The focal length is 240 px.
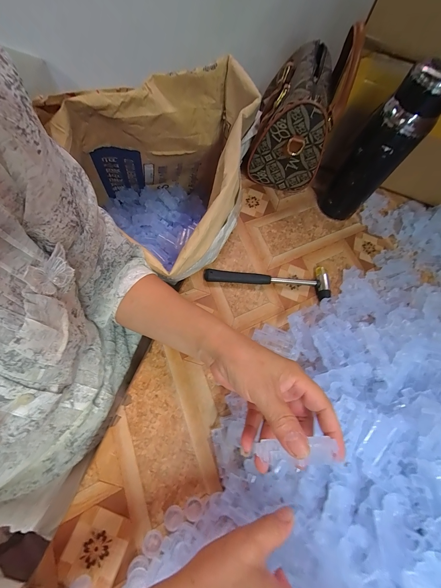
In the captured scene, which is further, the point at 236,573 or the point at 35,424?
the point at 35,424

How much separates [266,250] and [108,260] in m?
0.267

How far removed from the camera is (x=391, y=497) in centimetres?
23.5

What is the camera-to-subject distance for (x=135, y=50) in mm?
360

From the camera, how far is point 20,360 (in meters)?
0.186

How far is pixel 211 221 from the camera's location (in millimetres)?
348

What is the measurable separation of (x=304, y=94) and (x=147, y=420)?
515 millimetres

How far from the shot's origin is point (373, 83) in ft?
1.317

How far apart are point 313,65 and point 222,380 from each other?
53.3cm

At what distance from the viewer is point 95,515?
0.850 feet

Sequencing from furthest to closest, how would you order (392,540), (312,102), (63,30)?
(63,30) → (312,102) → (392,540)

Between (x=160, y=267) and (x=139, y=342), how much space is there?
17.3 cm

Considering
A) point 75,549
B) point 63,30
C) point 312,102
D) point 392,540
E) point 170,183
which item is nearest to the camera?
point 392,540

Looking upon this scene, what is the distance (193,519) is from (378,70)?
0.687m

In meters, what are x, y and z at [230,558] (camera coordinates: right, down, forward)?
(0.007, 0.197, 0.180)

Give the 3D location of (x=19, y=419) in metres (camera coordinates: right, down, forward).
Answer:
(-0.173, 0.108, 0.207)

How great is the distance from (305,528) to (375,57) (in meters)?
0.633

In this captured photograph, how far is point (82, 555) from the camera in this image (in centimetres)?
24.5

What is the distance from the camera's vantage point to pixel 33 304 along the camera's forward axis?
0.609ft

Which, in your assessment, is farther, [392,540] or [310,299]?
[310,299]

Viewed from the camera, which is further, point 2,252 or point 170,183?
point 170,183

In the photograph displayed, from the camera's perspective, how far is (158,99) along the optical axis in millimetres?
515

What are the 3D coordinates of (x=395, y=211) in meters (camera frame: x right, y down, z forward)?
(0.365, -0.172, 0.503)
